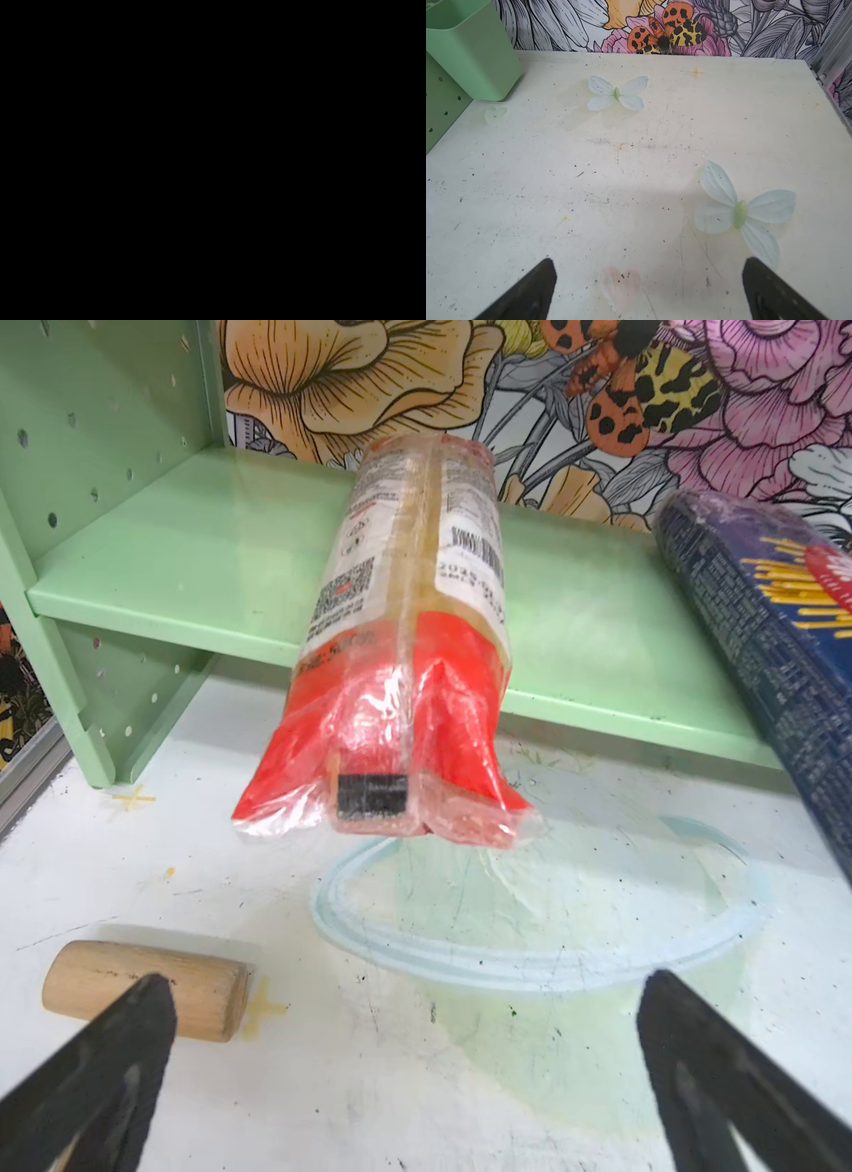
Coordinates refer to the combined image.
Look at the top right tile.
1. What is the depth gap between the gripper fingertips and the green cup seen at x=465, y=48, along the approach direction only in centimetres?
about 20.5 cm
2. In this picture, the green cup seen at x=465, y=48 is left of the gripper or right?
left
